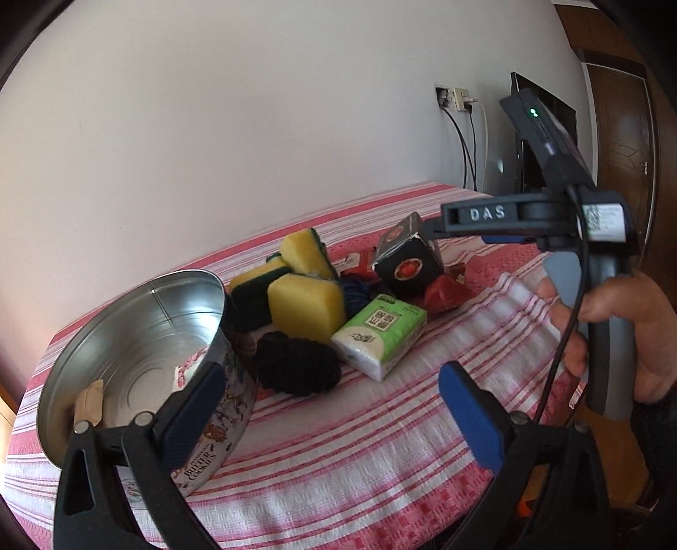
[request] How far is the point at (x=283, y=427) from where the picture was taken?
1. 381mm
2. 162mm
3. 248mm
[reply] 2. 162mm
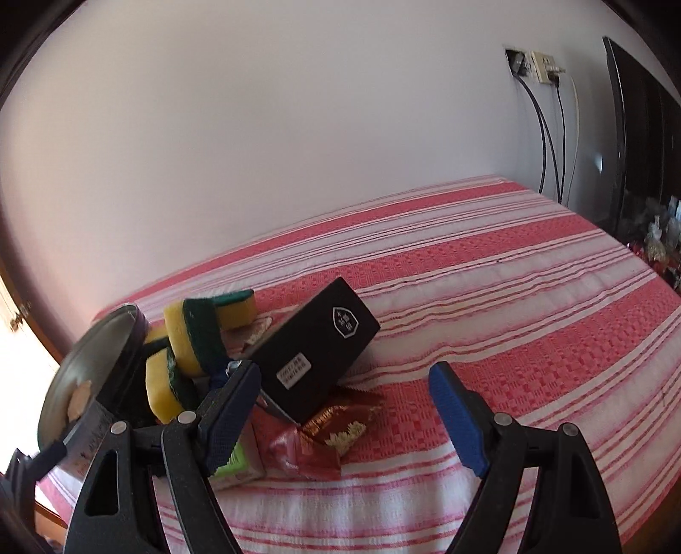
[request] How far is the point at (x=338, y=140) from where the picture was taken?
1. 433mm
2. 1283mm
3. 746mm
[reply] 1. 433mm
